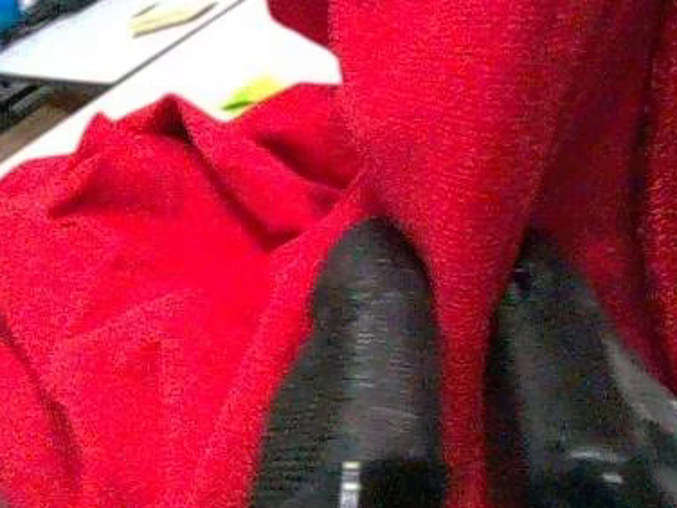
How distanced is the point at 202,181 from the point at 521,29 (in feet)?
0.665

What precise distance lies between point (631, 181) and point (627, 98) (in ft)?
0.039

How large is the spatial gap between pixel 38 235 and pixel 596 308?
0.213m

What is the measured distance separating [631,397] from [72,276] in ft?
0.644

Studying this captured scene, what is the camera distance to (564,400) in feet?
0.199

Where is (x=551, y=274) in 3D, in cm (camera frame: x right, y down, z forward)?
(2.2, 0.2, 7.4)

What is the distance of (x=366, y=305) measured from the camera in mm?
68

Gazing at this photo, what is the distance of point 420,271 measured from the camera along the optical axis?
74 millimetres

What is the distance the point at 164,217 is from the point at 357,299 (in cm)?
19.1

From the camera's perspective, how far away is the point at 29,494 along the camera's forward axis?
197 mm

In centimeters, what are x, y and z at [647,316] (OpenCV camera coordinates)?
(4.1, 0.8, 9.5)

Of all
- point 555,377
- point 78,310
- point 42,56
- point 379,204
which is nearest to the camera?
point 555,377

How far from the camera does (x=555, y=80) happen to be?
0.065 m

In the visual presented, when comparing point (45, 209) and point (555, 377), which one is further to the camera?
point (45, 209)

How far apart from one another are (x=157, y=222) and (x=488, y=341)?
192mm

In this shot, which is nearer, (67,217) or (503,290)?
(503,290)

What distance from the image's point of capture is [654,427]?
60 mm

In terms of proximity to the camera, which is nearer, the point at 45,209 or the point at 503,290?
the point at 503,290

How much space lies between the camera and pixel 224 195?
25.2 centimetres

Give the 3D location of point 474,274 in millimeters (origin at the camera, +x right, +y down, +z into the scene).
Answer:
(13, 2, 69)

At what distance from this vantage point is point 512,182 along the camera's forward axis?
0.067 metres

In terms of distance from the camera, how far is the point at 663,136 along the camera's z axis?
7.9 cm

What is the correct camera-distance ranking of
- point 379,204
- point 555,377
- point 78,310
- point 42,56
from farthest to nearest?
point 42,56
point 78,310
point 379,204
point 555,377
